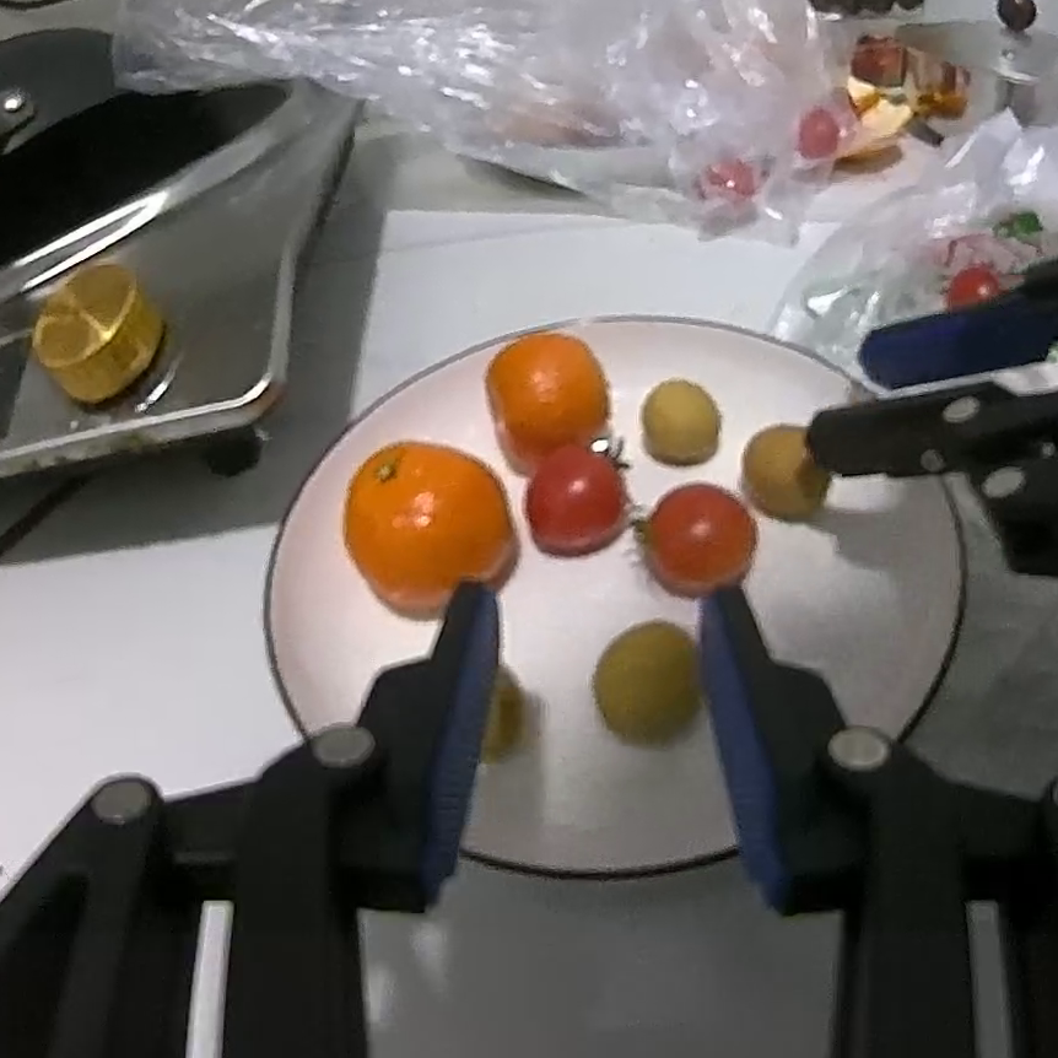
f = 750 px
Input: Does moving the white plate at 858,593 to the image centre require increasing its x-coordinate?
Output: no
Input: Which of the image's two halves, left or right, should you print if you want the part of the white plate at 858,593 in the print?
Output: right
